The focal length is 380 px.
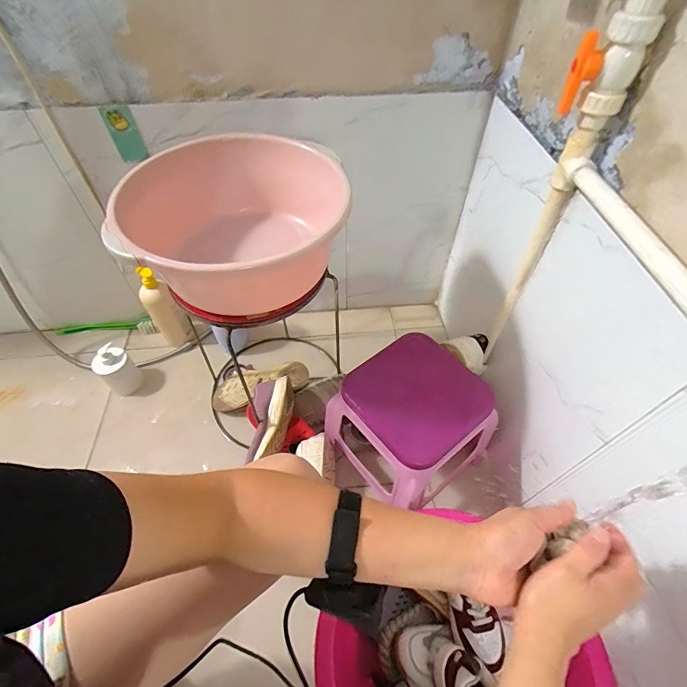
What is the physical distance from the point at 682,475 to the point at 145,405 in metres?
1.044

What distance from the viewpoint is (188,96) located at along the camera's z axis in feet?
2.409

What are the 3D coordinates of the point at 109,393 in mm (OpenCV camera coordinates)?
(-609, 131, 992)

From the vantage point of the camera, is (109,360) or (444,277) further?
(444,277)

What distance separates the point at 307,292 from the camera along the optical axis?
0.622 m

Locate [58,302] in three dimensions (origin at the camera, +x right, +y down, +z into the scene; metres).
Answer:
(-0.772, -0.110, 1.032)

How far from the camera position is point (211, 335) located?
1.143 metres

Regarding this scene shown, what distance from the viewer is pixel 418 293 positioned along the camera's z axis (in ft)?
3.805

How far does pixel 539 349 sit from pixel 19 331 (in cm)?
132.1

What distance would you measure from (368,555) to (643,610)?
41.2cm

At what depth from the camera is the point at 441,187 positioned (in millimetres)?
903

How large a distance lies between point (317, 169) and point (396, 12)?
1.089 feet

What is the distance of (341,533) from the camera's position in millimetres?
336

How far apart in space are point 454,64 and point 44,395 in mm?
1233

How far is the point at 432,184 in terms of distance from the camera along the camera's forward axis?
899mm

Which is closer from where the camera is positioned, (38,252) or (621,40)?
(621,40)

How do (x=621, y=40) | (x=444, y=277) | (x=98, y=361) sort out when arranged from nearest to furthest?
1. (x=621, y=40)
2. (x=98, y=361)
3. (x=444, y=277)

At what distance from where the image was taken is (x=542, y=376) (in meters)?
0.686

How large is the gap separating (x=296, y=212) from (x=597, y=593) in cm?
68.7

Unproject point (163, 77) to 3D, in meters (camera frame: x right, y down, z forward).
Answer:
(-0.360, -0.532, 0.763)

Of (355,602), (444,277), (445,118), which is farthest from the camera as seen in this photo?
(444,277)

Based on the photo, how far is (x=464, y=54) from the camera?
0.721m

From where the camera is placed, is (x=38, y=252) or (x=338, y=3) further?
(x=38, y=252)
